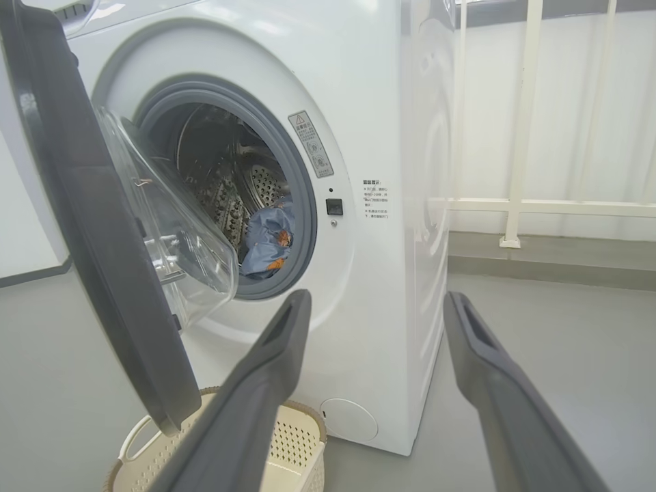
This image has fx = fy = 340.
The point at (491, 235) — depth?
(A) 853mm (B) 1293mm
(B)
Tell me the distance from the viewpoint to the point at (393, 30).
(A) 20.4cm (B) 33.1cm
(B)
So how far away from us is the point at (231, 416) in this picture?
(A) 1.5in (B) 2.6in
(B)
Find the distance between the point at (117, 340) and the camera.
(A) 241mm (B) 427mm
(A)
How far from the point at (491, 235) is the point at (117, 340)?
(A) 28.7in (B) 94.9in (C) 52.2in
(C)
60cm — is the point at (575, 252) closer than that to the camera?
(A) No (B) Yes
(A)
